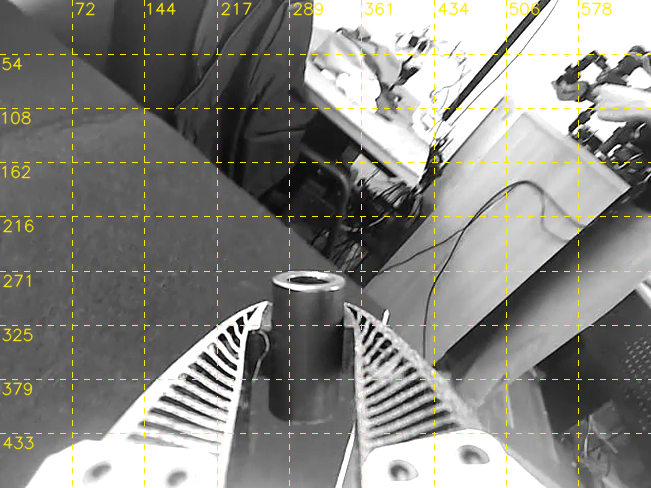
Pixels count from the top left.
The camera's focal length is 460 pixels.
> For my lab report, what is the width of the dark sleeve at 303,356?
2.0 cm
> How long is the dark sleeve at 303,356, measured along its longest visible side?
4.1 cm
